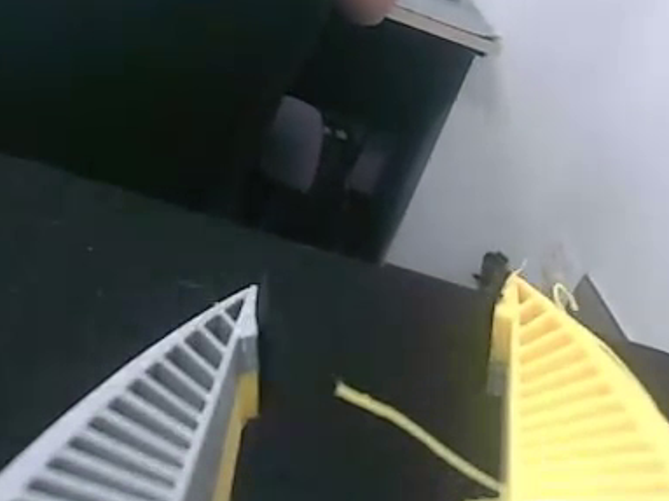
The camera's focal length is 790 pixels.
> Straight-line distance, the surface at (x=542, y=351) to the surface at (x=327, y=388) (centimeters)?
28.0cm
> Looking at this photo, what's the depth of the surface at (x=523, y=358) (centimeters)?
11.5cm
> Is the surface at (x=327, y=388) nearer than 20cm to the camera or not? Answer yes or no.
no
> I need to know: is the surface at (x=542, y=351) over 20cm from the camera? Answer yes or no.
no
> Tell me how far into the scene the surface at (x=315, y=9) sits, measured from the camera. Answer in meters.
0.695m
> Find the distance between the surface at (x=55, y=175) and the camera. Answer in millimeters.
473mm
